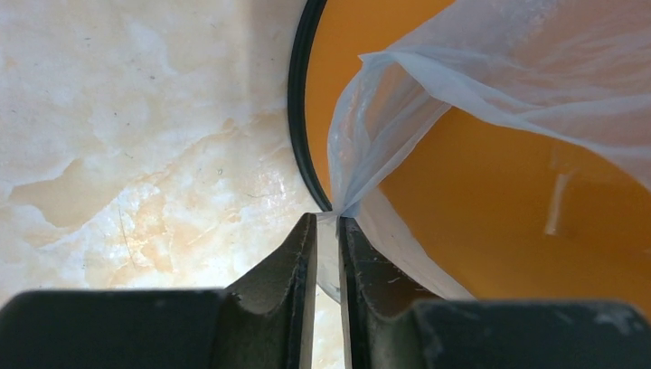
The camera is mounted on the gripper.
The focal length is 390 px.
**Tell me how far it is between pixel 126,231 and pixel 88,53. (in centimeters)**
Approx. 8.4 centimeters

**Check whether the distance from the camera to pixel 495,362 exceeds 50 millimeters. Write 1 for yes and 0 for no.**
0

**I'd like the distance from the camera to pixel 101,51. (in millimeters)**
Approx. 165 millimeters

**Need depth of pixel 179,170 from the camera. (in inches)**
Approx. 7.8 inches

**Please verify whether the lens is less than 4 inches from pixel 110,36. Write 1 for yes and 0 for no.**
0

